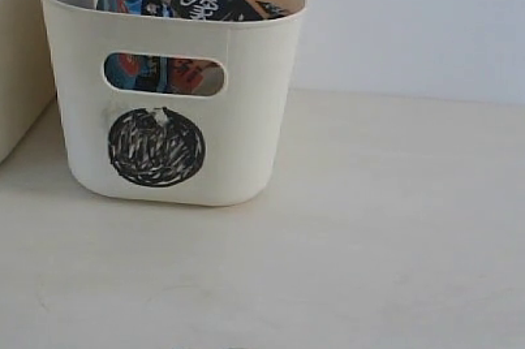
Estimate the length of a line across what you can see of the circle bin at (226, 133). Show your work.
True span ≈ 15.6 cm
Opposite edges: (55, 72), (291, 72)
Span in the image = 291 - 55 = 236 px
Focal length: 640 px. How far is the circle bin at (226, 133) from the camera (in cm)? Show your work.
Depth = focal length * true span / span in the image = 640 * 15.6 / 236 = 42.3 cm
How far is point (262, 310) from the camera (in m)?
0.391
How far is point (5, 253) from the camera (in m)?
0.421
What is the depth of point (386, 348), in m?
0.372
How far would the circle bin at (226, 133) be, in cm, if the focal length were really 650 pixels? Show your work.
Depth = focal length * true span / span in the image = 650 * 15.6 / 236 = 43.0 cm
